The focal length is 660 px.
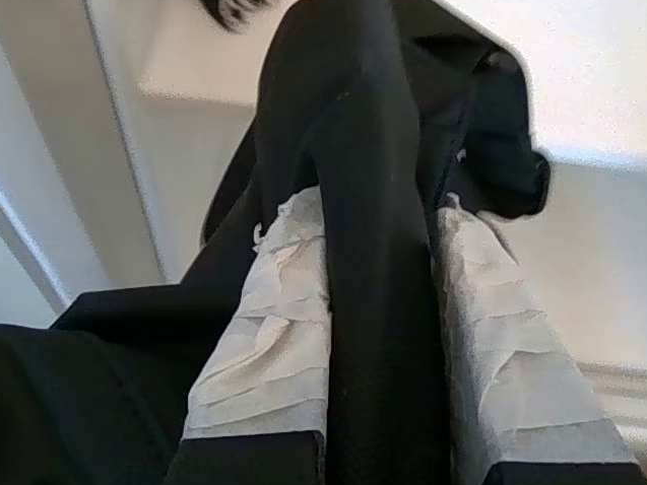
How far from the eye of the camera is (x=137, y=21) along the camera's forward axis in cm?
48.1

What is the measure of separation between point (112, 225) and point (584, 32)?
0.436m

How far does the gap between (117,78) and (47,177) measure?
0.108 meters

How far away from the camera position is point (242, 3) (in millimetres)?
531

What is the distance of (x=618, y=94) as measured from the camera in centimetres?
54.4

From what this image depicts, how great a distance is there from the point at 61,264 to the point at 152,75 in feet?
0.535

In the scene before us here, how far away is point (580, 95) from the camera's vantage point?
1.765ft

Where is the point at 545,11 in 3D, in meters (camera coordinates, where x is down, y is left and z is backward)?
(-0.204, -0.196, -0.585)

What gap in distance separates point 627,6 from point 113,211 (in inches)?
19.29

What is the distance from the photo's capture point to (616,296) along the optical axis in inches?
38.32

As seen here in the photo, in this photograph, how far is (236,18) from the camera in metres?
0.536

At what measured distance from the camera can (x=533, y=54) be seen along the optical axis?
0.556 m

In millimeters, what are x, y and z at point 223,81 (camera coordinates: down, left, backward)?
(-123, 76, -505)

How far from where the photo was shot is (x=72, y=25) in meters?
0.418

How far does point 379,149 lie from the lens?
4.77 inches

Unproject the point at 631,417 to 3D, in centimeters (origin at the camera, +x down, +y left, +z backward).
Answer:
(23.5, -41.1, -88.1)
